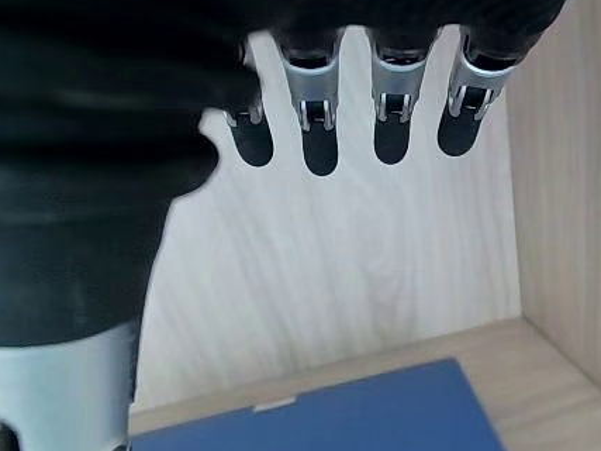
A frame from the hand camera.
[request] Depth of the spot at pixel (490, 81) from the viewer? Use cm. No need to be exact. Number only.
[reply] 12
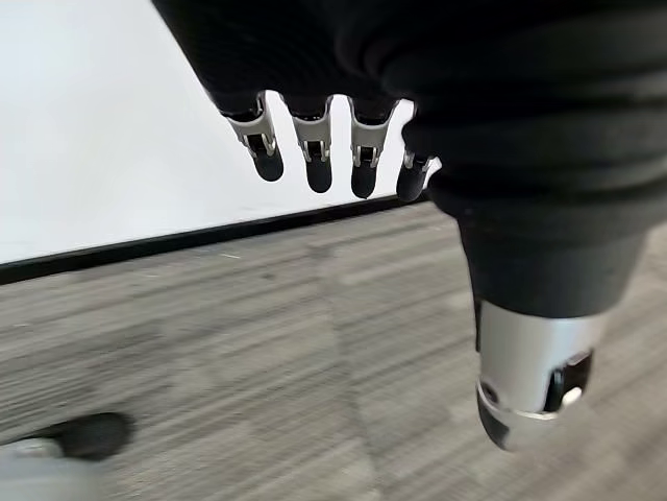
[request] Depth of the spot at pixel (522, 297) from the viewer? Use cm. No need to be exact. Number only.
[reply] 6
